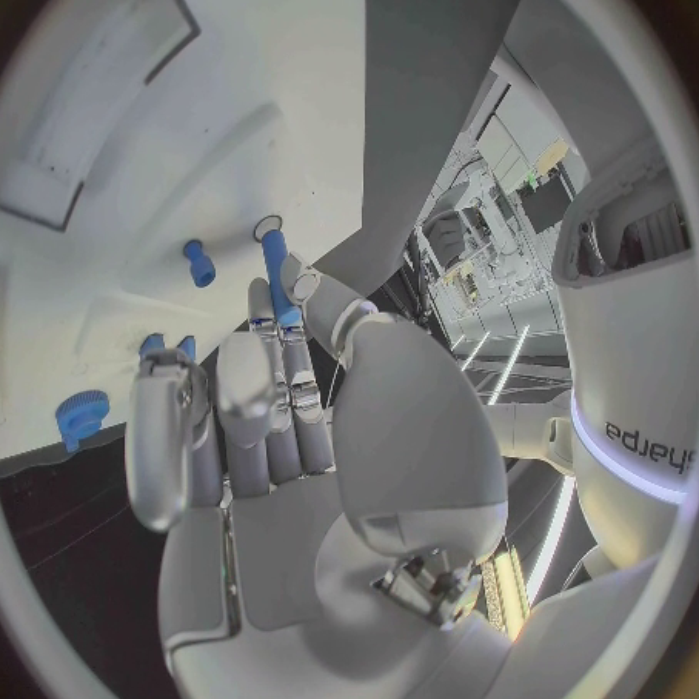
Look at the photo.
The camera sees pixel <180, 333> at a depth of 14.5 cm.
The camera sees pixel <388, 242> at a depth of 34.6 cm.
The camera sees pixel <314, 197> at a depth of 13.7 cm.
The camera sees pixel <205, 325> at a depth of 17.0 cm.
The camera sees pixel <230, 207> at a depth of 9.3 cm.
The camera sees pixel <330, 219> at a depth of 17.6 cm.
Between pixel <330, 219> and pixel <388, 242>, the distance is 19.8 cm.
